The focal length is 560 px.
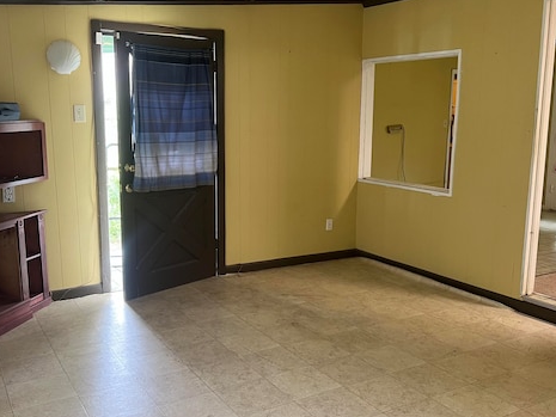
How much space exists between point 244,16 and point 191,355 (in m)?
2.80

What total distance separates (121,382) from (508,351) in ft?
7.39

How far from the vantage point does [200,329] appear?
3683 mm

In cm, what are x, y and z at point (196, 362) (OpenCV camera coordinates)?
(-47, 89, 320)

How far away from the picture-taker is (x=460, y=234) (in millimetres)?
4418

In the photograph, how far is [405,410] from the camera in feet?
8.93

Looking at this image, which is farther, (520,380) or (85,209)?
(85,209)

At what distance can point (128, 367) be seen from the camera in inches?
123

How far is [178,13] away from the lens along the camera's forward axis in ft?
14.2

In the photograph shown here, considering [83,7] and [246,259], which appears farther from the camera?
[246,259]

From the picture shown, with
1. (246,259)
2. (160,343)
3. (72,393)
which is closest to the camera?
(72,393)

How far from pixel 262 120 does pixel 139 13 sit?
1319mm

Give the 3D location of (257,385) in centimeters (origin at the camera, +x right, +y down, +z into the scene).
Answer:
(-11, 93, 295)

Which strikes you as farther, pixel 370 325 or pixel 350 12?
pixel 350 12

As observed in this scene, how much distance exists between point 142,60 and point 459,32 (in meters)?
2.39

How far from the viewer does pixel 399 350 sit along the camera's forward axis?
3.39 metres

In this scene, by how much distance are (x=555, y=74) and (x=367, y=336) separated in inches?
216

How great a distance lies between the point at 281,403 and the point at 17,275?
2.09 m

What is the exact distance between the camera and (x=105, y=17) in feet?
13.3

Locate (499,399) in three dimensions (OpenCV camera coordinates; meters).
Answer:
(1.10, 0.95, 2.82)

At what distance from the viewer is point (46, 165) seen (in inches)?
152

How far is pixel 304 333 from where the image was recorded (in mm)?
3621

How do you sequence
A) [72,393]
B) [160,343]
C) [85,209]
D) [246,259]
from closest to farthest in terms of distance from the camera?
1. [72,393]
2. [160,343]
3. [85,209]
4. [246,259]
